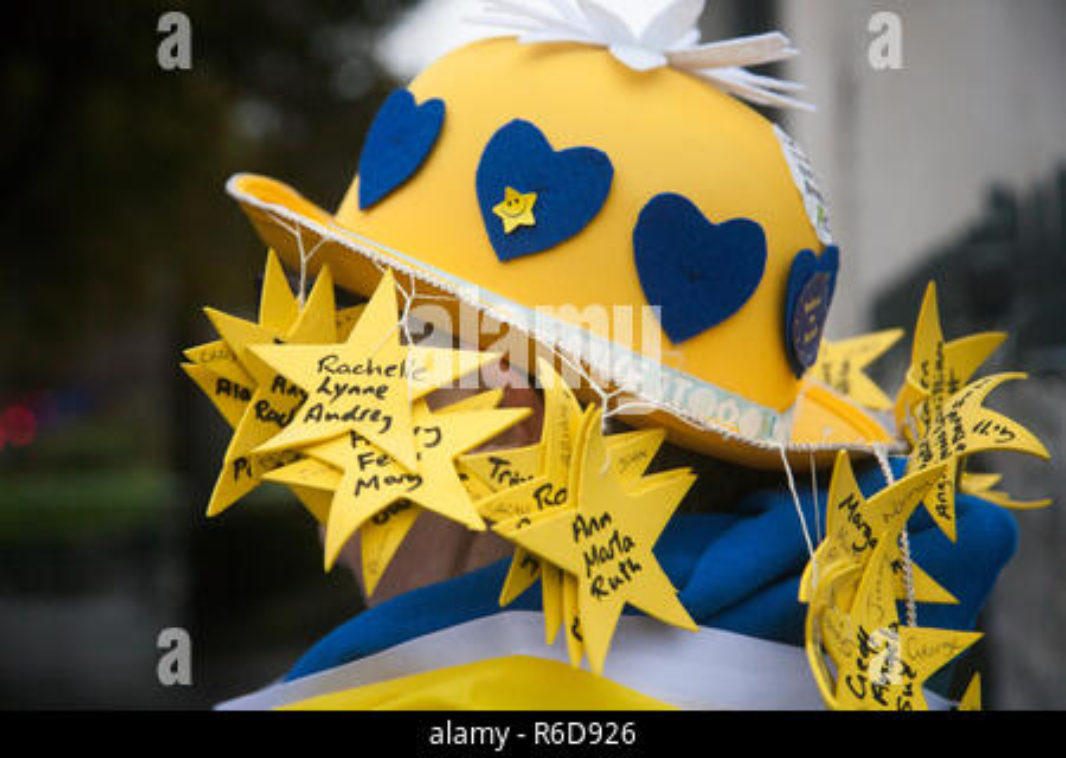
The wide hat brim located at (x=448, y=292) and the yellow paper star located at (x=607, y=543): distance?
5.1 in

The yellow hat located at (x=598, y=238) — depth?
25.8 in

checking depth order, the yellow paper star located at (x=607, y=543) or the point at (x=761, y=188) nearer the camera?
the yellow paper star located at (x=607, y=543)

